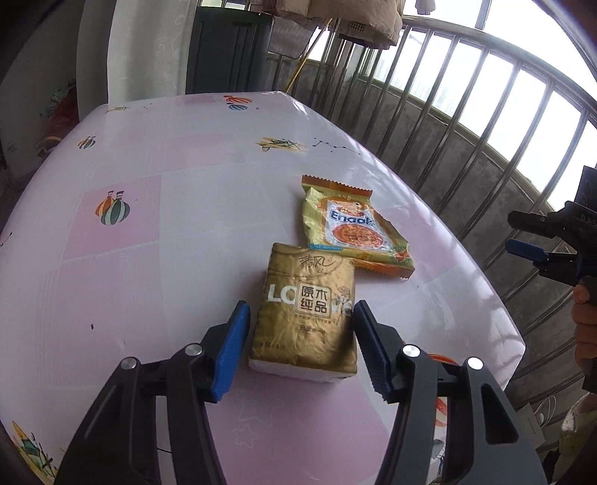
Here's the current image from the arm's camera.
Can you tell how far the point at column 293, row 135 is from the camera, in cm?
32.9 centimetres.

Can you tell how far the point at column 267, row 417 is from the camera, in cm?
9.7 centimetres.

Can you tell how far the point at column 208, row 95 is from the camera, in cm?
44.0 centimetres.

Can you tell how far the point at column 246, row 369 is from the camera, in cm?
11.2 centimetres.

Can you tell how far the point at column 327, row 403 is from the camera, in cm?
10.9 centimetres.

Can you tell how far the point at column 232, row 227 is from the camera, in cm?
17.6 centimetres.

